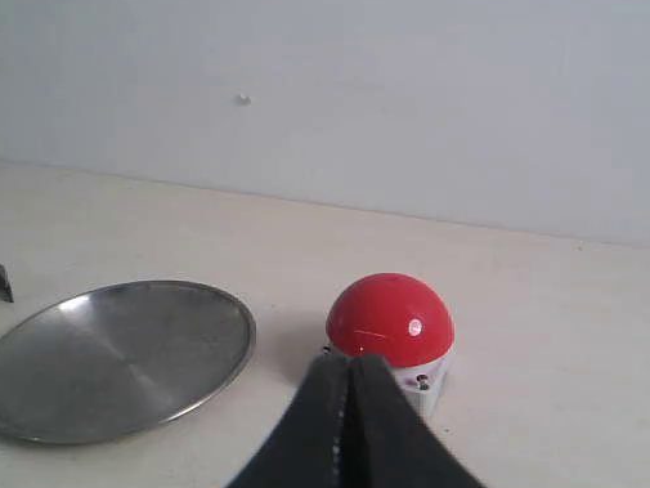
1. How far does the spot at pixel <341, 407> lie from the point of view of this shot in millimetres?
96 mm
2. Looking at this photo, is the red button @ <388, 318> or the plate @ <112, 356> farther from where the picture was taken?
the plate
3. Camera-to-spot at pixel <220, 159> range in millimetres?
824 mm
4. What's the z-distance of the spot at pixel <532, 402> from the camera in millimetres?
447 mm
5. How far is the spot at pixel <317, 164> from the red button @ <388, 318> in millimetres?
376 mm
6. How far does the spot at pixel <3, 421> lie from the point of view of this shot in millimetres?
439 mm
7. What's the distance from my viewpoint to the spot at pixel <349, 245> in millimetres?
686 mm
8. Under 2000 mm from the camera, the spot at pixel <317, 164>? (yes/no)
yes
